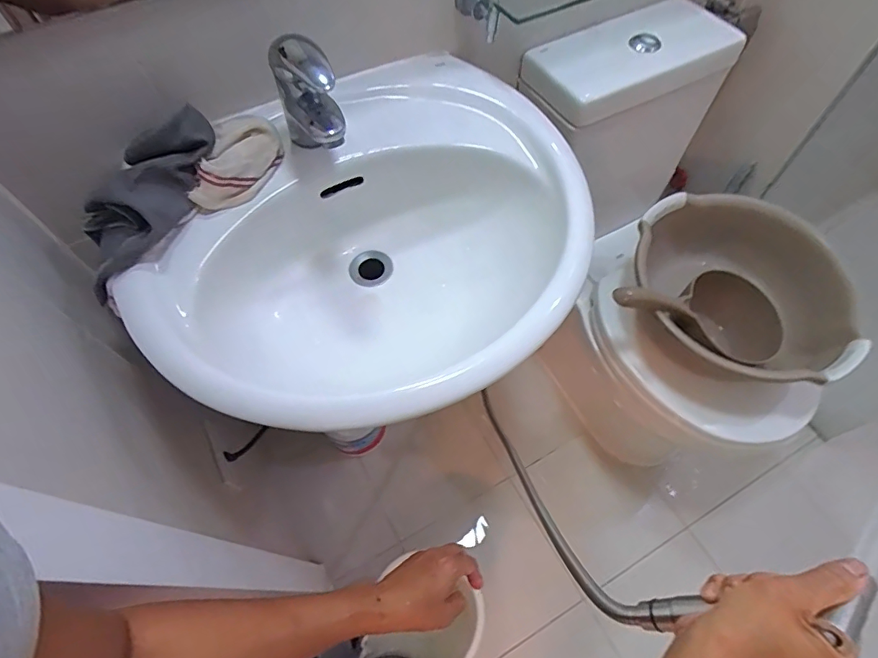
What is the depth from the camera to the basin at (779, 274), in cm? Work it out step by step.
Edge pixels: (635, 282), (850, 283)
Real span across the view ≈ 37.0 cm
Apparent span = √((850 − 635)² + (283 − 282)²) = 215 px
Focal length ≈ 490 px
Distance = focal length × real span ÷ apparent span = 490 × 37.0 ÷ 215 = 84.3 cm
